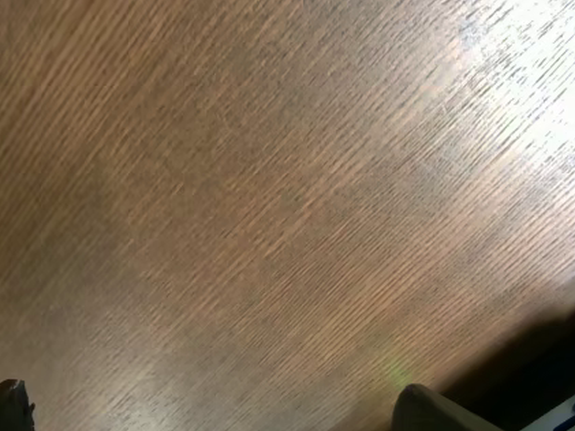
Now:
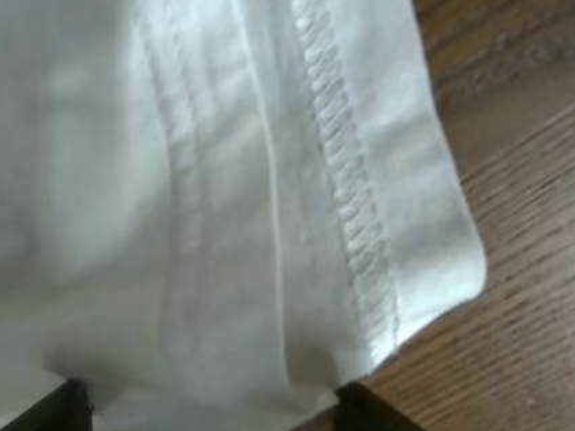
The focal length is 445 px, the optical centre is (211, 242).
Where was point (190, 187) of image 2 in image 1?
out of view
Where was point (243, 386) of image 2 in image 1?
out of view
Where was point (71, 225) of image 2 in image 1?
out of view
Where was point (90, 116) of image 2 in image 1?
out of view
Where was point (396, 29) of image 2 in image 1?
out of view
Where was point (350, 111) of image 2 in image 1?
out of view
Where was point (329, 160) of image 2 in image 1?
out of view
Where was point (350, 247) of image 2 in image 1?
out of view
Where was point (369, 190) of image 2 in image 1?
out of view
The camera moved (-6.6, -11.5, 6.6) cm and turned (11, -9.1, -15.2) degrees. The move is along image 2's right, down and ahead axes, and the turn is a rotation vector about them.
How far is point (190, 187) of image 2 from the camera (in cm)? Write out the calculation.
Same point in image 1: out of view, so can't triangulate
Depth by eye ≈ 8.5 cm
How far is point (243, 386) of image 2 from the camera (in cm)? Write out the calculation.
Same point in image 1: out of view, so can't triangulate
Depth by eye ≈ 9.3 cm
